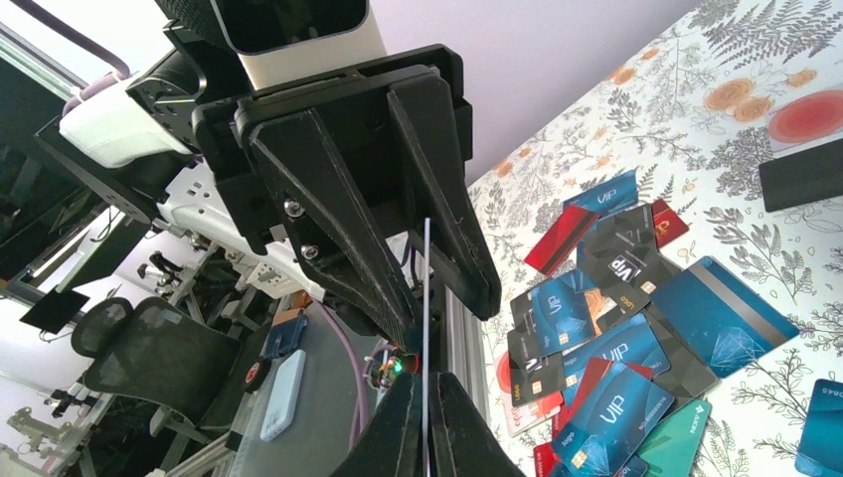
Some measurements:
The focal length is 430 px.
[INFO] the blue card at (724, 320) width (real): 5.5 cm
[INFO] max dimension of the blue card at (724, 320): 8.2 cm
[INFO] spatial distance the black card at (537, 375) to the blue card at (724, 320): 15.2 cm
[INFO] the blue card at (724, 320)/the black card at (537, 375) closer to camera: The blue card
